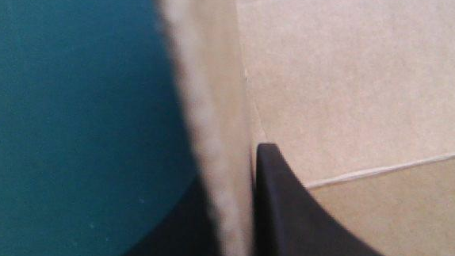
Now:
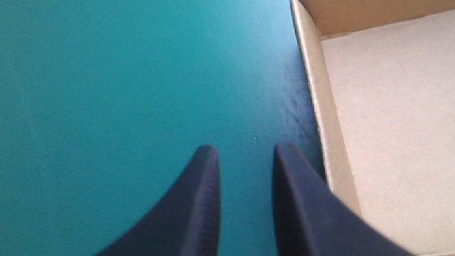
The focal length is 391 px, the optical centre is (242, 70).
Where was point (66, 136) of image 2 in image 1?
out of view
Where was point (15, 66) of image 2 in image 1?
out of view
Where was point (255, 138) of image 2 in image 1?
out of view
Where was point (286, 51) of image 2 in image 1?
out of view
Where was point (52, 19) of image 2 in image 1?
out of view
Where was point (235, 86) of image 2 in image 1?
out of view
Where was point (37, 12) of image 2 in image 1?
out of view
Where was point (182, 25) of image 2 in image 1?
out of view
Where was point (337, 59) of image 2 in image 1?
out of view
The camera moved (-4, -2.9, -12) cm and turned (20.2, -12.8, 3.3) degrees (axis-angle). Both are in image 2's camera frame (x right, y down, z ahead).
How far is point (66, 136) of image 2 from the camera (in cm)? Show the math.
Match in image 1: out of view, so can't triangulate
Depth by eye ~ 36.2 cm
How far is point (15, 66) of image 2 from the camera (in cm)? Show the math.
Match in image 1: out of view, so can't triangulate
Depth by eye ~ 38.4 cm
